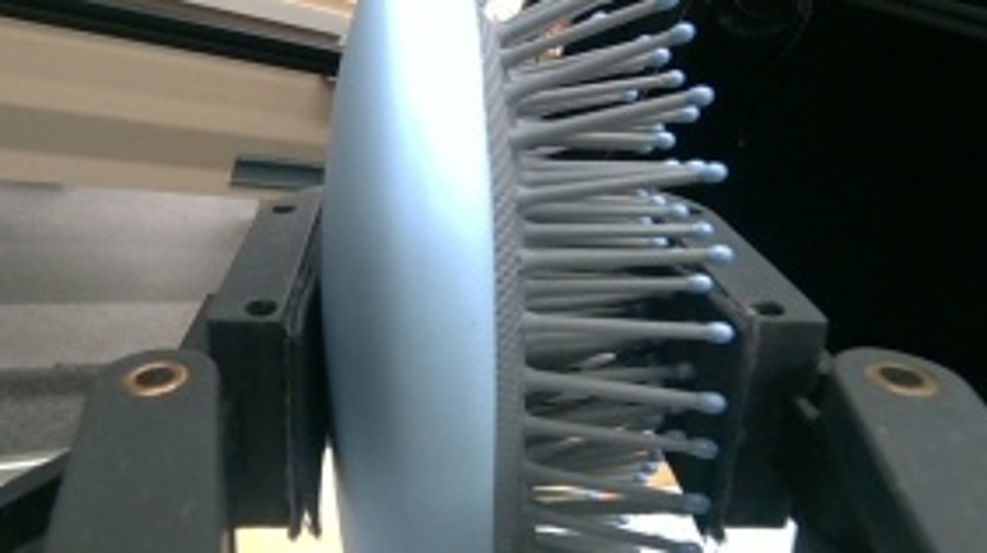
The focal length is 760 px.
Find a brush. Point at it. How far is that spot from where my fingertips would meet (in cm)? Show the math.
Where the fingertips would meet: pixel (468, 256), depth: about 11.4 cm
Brush: pixel (519, 250), depth: about 8.5 cm
Forward = object depth - fingertip depth = 8.5 - 11.4 = -2.9 cm
Right of the fingertips: about 0.3 cm
Down from the fingertips: about -0.3 cm
Total distance = sqrt(forward^2 + right^2 + down^2) = sqrt((-2.9)^2 + 0.3^2 + (-0.3)^2) = 2.9 cm
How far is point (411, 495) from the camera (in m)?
0.073
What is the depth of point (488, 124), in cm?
8.2
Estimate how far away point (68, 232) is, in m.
1.794
